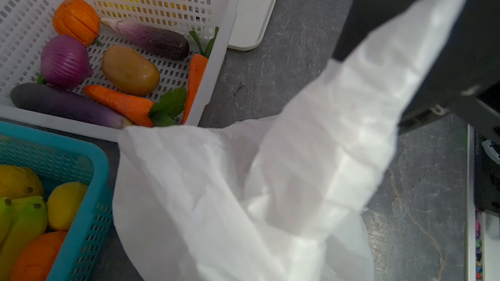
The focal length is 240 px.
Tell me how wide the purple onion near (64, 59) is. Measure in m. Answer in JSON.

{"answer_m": 0.071}

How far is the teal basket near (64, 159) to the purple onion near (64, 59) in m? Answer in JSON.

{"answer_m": 0.163}

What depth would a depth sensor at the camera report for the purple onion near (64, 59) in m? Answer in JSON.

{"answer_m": 0.344}

